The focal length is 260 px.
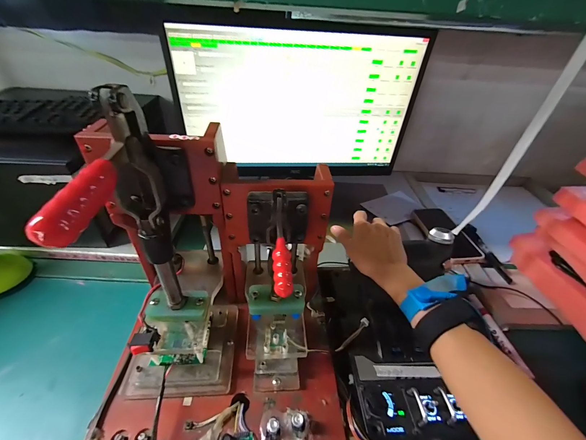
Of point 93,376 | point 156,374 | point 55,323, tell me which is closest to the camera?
point 156,374

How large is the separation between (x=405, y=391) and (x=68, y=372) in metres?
0.450

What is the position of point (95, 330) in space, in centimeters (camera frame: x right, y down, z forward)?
(-31.4, 17.6, 42.1)

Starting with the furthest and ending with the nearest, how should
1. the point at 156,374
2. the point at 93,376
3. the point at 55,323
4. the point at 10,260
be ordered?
the point at 10,260, the point at 55,323, the point at 93,376, the point at 156,374

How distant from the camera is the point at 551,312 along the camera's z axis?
0.457 metres

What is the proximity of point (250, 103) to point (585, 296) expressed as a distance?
27.00 inches

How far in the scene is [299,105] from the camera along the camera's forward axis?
576 mm

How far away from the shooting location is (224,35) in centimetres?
46.8

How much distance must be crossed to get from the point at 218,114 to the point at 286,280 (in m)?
0.496

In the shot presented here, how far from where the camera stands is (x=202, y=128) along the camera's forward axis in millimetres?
581

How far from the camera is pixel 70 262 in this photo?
1.688 ft

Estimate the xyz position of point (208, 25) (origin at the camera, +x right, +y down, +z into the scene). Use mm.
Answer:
(-143, -329, 449)

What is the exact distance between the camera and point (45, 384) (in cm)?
35.8

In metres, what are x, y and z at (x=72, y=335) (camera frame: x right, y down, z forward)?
(-0.343, 0.180, 0.413)

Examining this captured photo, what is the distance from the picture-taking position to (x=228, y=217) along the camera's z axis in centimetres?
26.5

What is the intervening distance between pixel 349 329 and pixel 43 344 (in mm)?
454

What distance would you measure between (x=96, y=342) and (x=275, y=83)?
1.818 feet

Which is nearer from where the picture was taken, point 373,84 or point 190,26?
point 190,26

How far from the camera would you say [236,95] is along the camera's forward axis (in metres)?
0.548

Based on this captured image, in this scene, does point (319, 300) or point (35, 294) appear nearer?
point (319, 300)

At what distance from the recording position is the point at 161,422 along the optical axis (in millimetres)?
260

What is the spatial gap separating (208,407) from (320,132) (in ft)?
1.783
